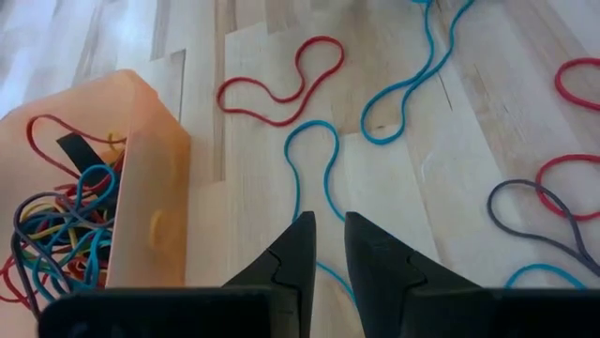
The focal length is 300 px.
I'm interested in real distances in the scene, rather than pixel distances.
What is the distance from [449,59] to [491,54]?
0.087 ft

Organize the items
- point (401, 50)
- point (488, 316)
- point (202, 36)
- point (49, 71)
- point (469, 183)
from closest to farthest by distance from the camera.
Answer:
1. point (488, 316)
2. point (469, 183)
3. point (401, 50)
4. point (202, 36)
5. point (49, 71)

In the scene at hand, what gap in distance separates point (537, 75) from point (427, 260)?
189 millimetres

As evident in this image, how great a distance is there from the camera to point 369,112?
8.46 inches

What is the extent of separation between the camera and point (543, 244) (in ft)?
0.512

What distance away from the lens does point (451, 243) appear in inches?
6.63

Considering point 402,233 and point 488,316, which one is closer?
point 488,316

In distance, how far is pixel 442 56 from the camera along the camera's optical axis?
0.706 ft

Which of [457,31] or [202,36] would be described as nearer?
[457,31]

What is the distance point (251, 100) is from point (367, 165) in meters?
0.113

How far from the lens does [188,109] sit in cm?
26.8

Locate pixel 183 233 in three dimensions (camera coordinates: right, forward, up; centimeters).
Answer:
(-8.6, 21.7, -4.4)

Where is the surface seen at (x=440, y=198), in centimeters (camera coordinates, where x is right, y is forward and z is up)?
(8.1, 17.9, -1.6)

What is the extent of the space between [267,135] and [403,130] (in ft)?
0.325

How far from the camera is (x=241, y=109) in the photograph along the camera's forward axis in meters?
0.249

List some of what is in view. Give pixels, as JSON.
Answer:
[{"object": "blue band", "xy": [314, 163]}]

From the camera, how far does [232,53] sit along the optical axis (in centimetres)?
27.9

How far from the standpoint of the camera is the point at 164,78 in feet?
0.964
